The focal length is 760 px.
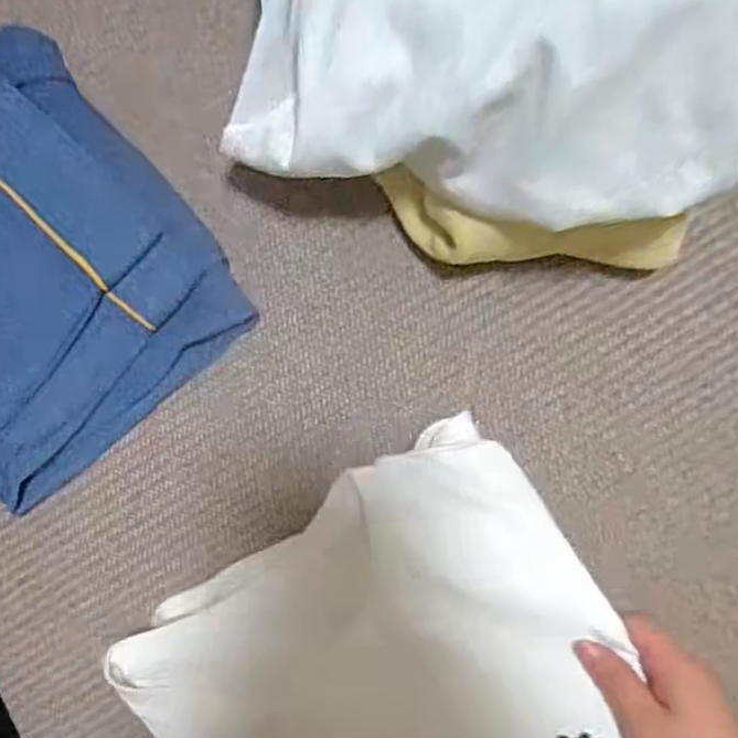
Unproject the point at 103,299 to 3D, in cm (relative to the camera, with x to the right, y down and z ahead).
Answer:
(-17.5, -4.5, 48.8)

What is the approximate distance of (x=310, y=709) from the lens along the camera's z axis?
44.8cm

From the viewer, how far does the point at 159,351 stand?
508 mm

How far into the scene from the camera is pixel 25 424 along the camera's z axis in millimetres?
489

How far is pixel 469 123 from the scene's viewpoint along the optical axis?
16.28 inches

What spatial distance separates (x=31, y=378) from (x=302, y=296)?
0.634 feet

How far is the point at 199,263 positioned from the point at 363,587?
23.8 cm

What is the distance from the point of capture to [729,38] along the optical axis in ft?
1.264

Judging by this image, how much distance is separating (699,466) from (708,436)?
20 millimetres

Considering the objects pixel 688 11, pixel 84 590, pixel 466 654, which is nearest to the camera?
pixel 688 11

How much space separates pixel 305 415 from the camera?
52.6cm

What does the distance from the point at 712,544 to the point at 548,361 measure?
6.38 inches

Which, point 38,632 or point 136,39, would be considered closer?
point 38,632

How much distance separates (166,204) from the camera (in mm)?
510

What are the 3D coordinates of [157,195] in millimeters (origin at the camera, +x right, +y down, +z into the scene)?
(-143, -112, 510)

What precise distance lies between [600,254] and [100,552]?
39.1 centimetres

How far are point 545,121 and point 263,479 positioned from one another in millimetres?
270

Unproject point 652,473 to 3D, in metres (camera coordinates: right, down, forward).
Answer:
(0.184, 0.075, 0.539)

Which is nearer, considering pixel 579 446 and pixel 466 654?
pixel 466 654

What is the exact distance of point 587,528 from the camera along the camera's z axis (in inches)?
20.92

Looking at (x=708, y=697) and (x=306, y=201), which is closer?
(x=708, y=697)

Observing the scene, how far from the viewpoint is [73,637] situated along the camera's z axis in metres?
0.498

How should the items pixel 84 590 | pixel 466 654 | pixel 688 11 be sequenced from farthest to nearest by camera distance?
pixel 84 590, pixel 466 654, pixel 688 11
